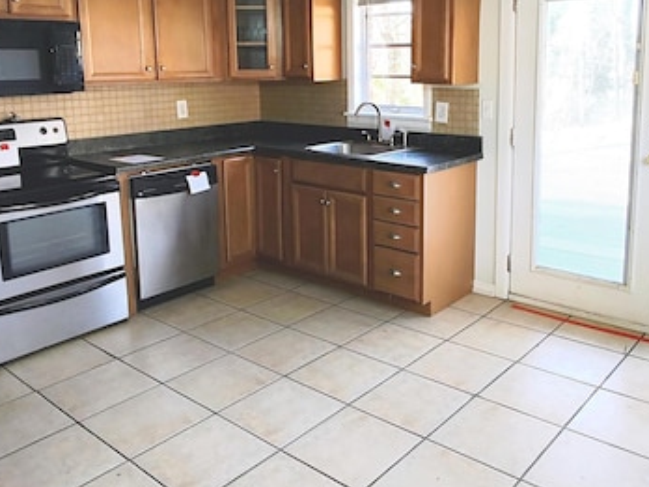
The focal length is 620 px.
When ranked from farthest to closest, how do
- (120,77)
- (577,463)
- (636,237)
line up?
(120,77) > (636,237) > (577,463)

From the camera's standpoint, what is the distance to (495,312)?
3.73 metres

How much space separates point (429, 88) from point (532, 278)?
1371 mm

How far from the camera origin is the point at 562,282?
11.9 ft

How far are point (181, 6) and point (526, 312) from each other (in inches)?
117

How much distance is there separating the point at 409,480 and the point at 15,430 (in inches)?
64.6

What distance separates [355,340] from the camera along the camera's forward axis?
11.3 feet

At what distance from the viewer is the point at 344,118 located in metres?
4.49

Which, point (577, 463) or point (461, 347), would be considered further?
point (461, 347)

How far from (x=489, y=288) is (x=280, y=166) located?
1603 millimetres

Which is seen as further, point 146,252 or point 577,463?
point 146,252

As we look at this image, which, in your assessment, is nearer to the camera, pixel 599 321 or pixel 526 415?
pixel 526 415

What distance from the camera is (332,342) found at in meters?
3.43

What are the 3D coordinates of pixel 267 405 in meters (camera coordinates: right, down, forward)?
(-0.24, 0.70, 2.83)

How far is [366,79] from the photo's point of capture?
437cm

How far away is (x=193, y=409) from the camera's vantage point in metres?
2.84

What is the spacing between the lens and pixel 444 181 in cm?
358

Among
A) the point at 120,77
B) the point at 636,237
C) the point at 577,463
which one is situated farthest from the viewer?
the point at 120,77

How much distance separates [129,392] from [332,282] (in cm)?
157

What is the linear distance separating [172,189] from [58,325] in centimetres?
99

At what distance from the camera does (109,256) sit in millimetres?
3619

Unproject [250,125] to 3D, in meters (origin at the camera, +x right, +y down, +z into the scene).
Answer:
(-0.60, -0.98, 5.04)

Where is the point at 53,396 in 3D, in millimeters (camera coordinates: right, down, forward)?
(-1235, 683, 3003)
